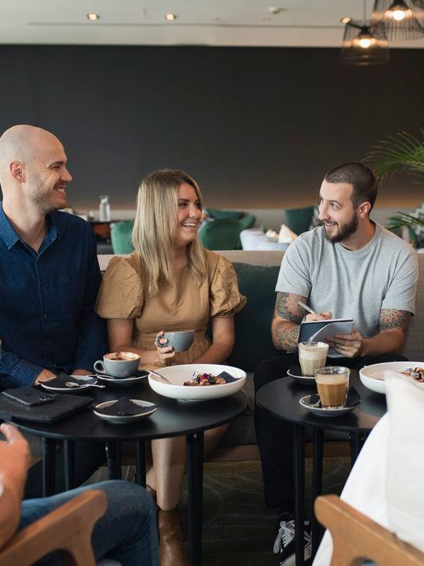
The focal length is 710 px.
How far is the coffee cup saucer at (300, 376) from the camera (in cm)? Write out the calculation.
Edges: (288, 368), (315, 385)
Real size ~ 9.4 cm
Size in pixels = sqrt((315 - 288)**2 + (385 - 368)**2) = 32 px
Distance from the camera = focal length * real size / size in pixels = 710 * 9.4 / 32 = 208.6 cm
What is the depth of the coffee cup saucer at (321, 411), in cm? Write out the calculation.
Edges: (300, 406), (360, 401)
Real size ~ 15.3 cm
Size in pixels = sqrt((360 - 300)**2 + (406 - 401)**2) = 60 px
Distance from the camera = focal length * real size / size in pixels = 710 * 15.3 / 60 = 181.1 cm
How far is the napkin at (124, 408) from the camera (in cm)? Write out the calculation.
Edges: (94, 407), (155, 406)
Real size ~ 14.9 cm
Size in pixels = sqrt((155 - 94)**2 + (407 - 406)**2) = 61 px
Distance from the camera = focal length * real size / size in pixels = 710 * 14.9 / 61 = 173.4 cm
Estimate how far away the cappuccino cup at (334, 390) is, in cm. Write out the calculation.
Edges: (332, 366), (332, 408)
Real size ~ 10.4 cm
Size in pixels = 408 - 366 = 42 px
Distance from the camera = focal length * real size / size in pixels = 710 * 10.4 / 42 = 175.8 cm
